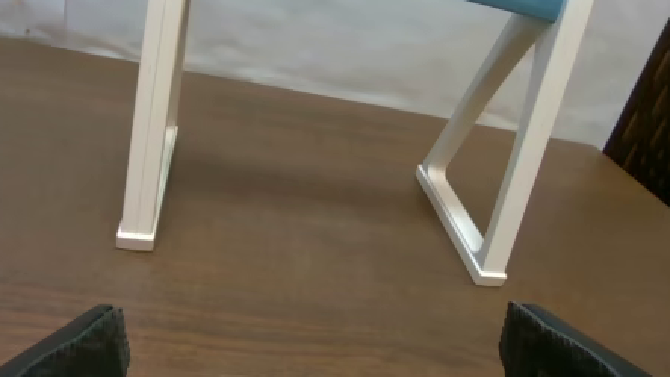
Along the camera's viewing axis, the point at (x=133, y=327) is 301 millimetres out.
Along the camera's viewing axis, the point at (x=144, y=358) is 286 millimetres out.
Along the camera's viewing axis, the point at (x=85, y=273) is 323 millimetres out.
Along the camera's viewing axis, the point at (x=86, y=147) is 434 millimetres out.
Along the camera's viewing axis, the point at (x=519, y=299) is 429 millimetres out.
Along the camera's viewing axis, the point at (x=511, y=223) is 411 millimetres out.
